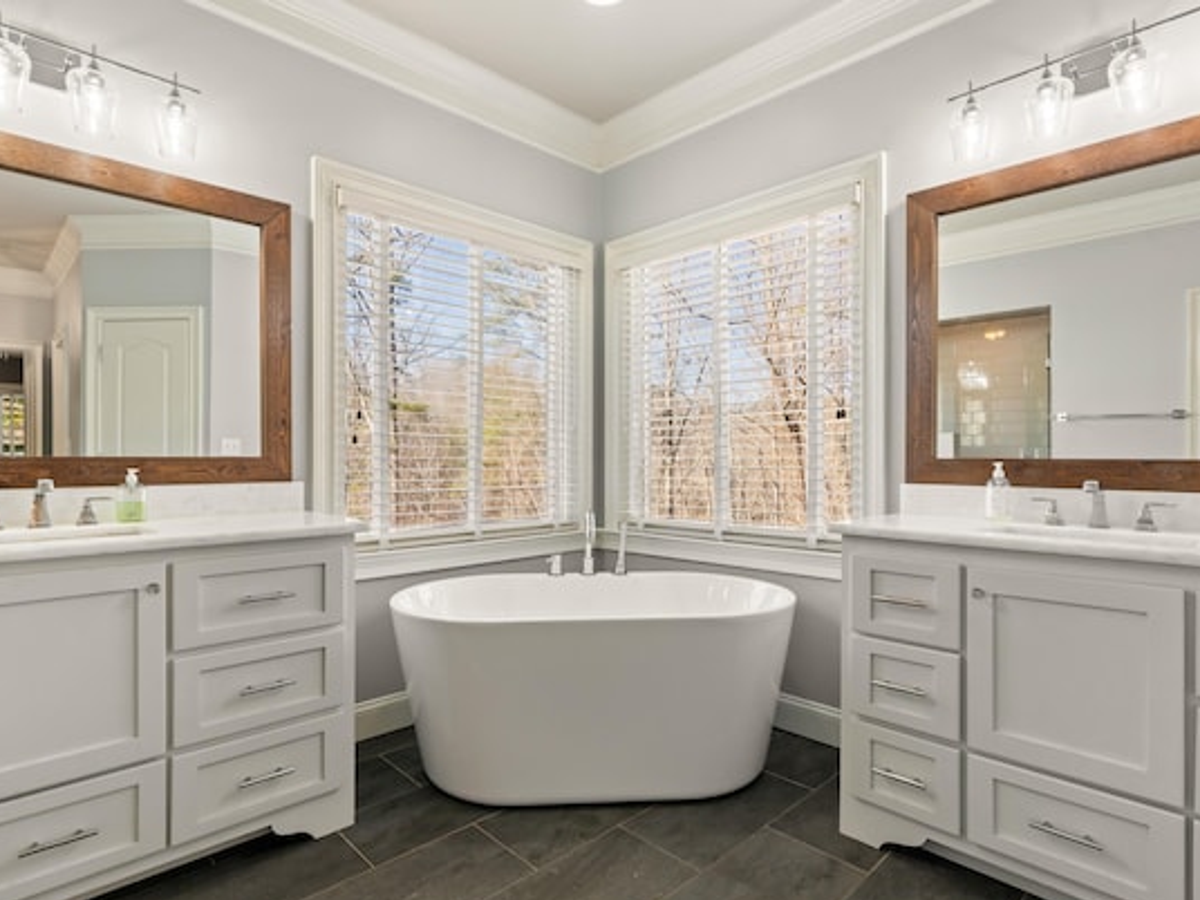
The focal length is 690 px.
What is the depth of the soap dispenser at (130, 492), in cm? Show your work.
Edge pixels: (130, 467), (130, 523)
Physical span ≈ 17.0 cm
Apparent span = 523 - 467 = 56 px
Distance = focal length · physical span / apparent span = 690 · 17.0 / 56 = 209.5 cm
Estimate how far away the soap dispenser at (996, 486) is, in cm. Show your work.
Edge pixels: (999, 461), (997, 519)
Physical span ≈ 18.2 cm
Apparent span = √((999 - 997)² + (519 - 461)²) = 58 px
Distance = focal length · physical span / apparent span = 690 · 18.2 / 58 = 216.5 cm
